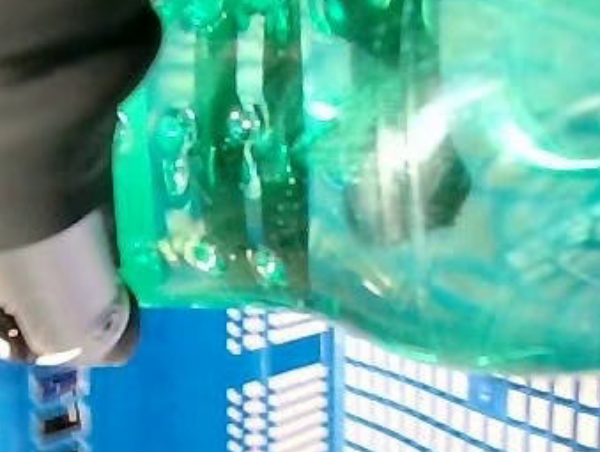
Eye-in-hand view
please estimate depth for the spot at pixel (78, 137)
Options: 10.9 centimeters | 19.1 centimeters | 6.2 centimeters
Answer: 6.2 centimeters
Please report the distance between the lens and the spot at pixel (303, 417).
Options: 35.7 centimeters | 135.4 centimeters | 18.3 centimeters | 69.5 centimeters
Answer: 35.7 centimeters
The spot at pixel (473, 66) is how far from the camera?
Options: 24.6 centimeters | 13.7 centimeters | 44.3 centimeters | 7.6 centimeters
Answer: 7.6 centimeters
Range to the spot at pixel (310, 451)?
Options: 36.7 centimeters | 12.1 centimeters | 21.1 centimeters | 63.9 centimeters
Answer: 36.7 centimeters
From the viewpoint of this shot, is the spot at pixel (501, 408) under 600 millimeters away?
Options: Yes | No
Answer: Yes
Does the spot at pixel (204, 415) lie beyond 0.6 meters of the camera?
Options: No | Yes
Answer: No
